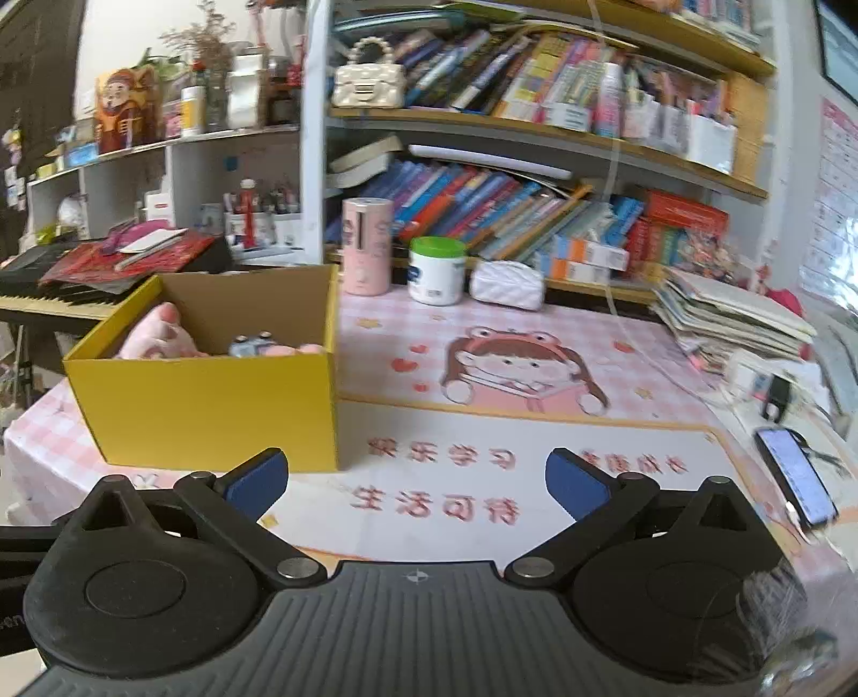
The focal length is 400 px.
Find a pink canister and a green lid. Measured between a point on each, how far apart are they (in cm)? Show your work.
Pink canister: at (368, 247), depth ~ 65.4 cm
Green lid: at (438, 246), depth ~ 64.8 cm
Offset in the image plane ~ 11.8 cm
Depth offset = 65.4 - 64.8 = 0.6 cm
Straight-line distance = sqrt(offset in the image plane**2 + depth offset**2) = sqrt(11.8**2 + 0.6**2) = 11.8 cm
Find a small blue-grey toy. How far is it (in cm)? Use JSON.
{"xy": [251, 343], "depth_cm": 43.9}
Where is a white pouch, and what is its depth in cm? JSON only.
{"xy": [507, 284], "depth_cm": 66.5}
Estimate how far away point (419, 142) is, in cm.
73.9
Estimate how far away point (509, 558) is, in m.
0.270
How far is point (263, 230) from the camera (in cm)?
93.4
